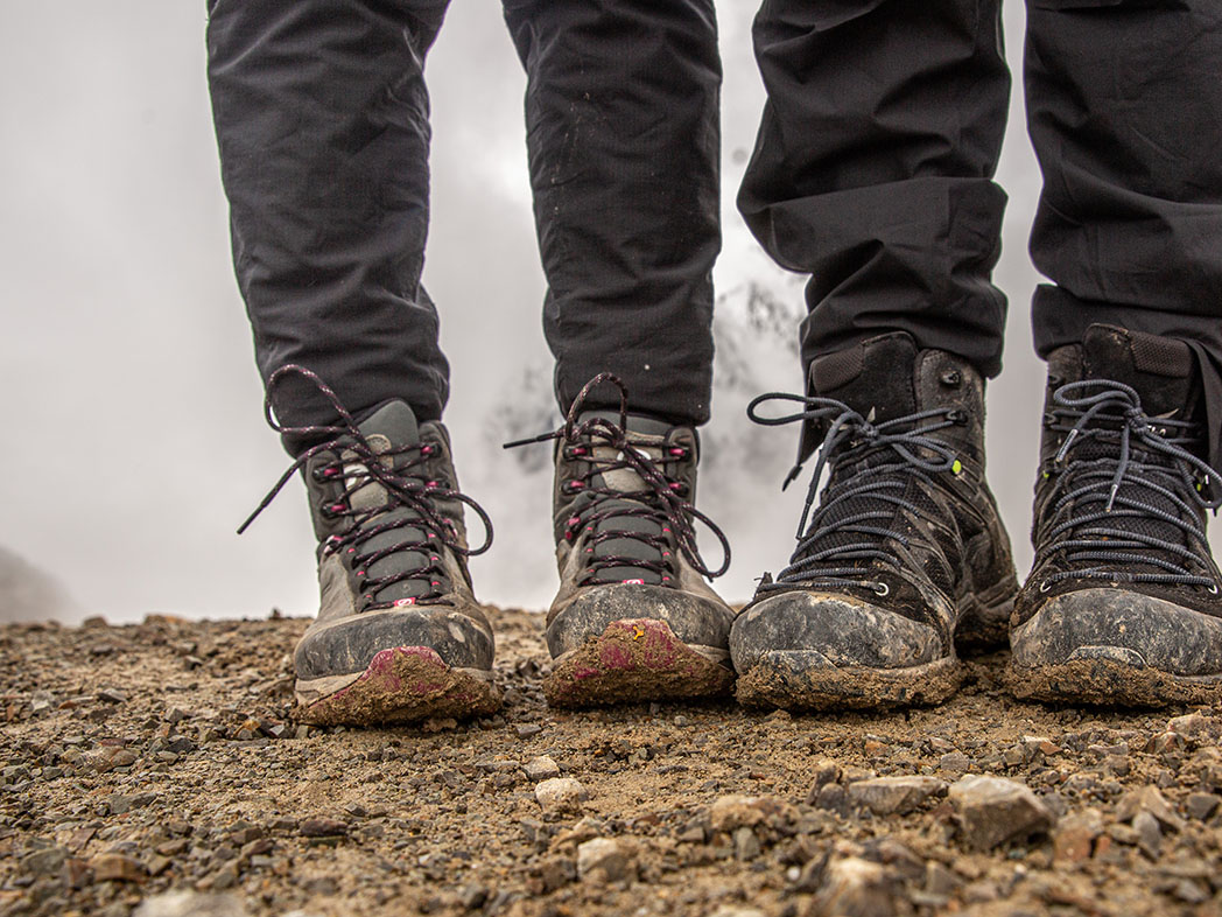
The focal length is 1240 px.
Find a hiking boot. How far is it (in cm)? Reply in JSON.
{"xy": [1126, 538], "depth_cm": 60.6}
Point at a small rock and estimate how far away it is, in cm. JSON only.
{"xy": [996, 811], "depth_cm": 41.5}
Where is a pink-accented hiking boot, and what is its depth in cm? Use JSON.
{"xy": [387, 575], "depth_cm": 65.1}
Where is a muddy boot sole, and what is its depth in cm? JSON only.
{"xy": [1121, 683], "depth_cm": 55.6}
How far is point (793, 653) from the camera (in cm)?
57.6
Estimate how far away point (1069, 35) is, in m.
0.633
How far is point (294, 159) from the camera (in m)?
0.646
